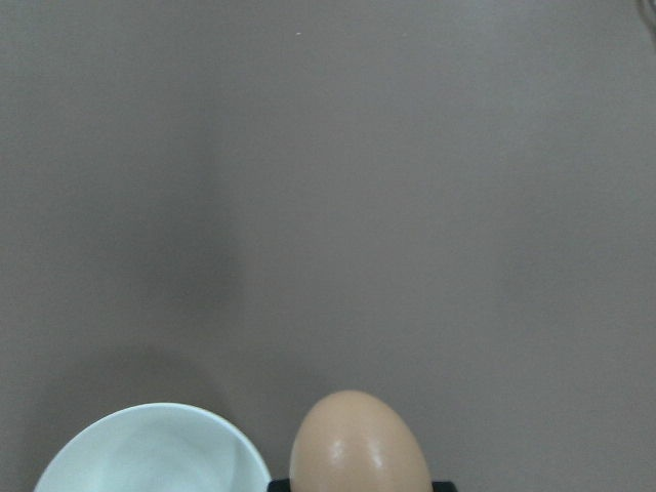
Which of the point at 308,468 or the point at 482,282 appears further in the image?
the point at 482,282

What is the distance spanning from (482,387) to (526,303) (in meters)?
0.061

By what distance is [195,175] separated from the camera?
299mm

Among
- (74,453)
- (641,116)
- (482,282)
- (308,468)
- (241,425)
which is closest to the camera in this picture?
(308,468)

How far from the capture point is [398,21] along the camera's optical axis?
0.321m

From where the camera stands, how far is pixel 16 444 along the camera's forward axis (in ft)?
0.896

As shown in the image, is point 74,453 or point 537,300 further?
point 537,300

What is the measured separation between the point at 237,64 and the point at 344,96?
73mm

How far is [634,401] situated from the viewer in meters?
0.304

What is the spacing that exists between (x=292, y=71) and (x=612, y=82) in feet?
0.723

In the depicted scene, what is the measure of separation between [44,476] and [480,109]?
0.330 meters

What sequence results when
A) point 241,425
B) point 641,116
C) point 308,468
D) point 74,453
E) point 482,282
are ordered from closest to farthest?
point 308,468 < point 74,453 < point 241,425 < point 482,282 < point 641,116

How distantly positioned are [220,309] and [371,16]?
217mm

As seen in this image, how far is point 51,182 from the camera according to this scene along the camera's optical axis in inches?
11.49

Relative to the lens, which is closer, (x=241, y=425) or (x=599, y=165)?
(x=241, y=425)

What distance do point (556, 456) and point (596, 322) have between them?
0.089 metres

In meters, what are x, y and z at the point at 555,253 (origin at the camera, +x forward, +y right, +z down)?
(0.311, 0.148, 0.003)

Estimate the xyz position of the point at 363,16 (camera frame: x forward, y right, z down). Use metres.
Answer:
(0.320, 0.023, -0.156)

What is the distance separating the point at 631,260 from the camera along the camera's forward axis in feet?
1.033

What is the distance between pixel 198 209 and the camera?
11.68 inches

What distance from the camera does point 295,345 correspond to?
0.292 meters

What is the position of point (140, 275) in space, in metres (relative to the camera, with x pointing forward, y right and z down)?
(0.289, -0.114, 0.016)

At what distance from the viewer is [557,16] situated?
0.331 m
